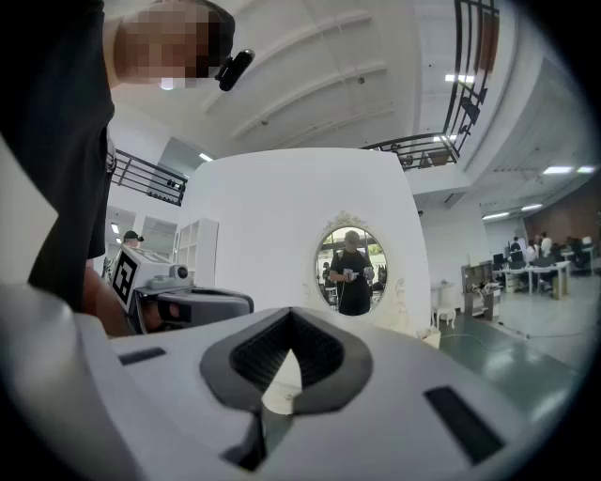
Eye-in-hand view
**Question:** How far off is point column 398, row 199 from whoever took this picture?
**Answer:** It's about 79.5 cm away.

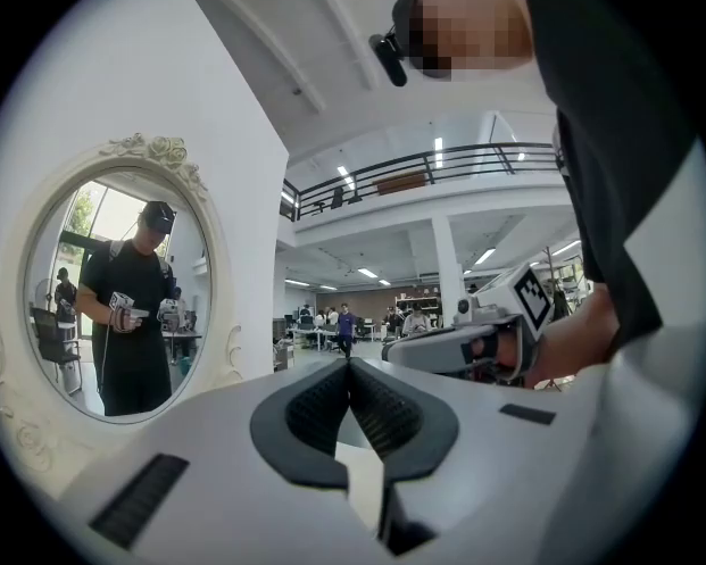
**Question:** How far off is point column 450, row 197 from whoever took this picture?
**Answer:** It's about 205.8 cm away.

